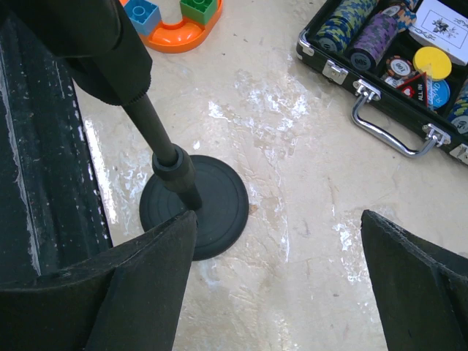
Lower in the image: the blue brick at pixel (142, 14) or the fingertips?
the fingertips

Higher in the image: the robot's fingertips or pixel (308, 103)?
pixel (308, 103)

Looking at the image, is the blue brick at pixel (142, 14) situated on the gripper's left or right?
left

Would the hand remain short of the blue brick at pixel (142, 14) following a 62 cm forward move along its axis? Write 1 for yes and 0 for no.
0

